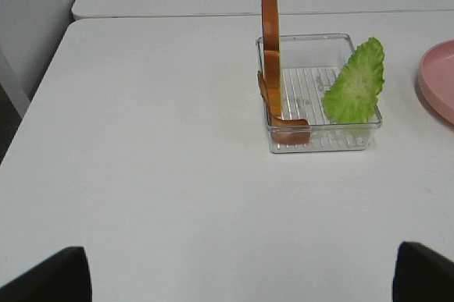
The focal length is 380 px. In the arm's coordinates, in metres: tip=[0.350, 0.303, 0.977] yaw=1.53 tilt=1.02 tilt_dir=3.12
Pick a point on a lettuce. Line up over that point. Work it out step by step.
Lettuce: pixel (355, 82)
Where the gripper would land: below the image
Error right in the image: about 0.148 m
Error up in the image: about 0.356 m
Image right, in the arm's axes = (cos(yaw), sin(yaw)) = (cos(1.53), sin(1.53)) = (0.041, 0.999)
Image up, in the arm's axes = (-sin(yaw), cos(yaw)) = (-0.999, 0.041)
Move = error right * image right + error up * image up = 0.148 * (0.041, 0.999) + 0.356 * (-0.999, 0.041) = (-0.350, 0.162) m
New position = tip + move = (0.350, 0.303) + (-0.350, 0.162) = (0.000, 0.465) m
Length of the move = sqrt((-0.350)^2 + 0.162^2) = 0.386 m
Already lined up (within 0.02 m)? 0.386 >= 0.02, so no
